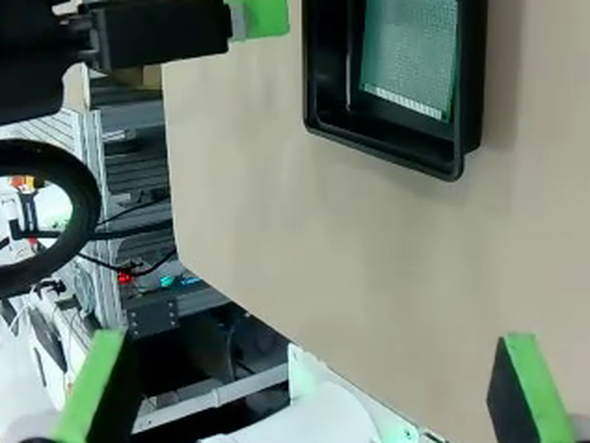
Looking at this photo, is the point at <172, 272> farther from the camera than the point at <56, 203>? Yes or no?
Yes

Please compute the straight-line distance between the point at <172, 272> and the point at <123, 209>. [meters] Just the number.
0.43

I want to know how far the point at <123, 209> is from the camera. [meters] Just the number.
1.67

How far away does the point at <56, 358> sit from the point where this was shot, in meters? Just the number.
2.07

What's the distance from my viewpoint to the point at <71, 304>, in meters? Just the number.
1.92

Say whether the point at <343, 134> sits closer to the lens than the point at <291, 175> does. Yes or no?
Yes

